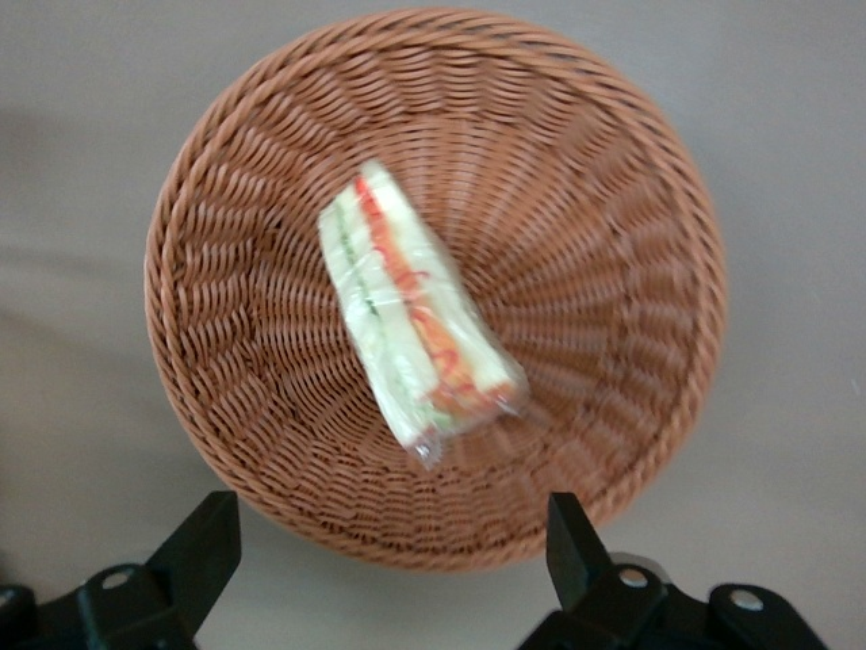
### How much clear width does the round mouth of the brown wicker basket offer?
about 27.2 cm

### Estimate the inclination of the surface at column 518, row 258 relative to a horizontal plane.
about 5°

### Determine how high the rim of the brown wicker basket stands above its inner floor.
about 4.6 cm

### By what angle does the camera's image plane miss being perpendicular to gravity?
about 18°

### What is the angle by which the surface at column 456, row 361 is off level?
about 43°

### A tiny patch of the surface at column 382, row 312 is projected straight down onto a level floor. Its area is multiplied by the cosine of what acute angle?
about 51°

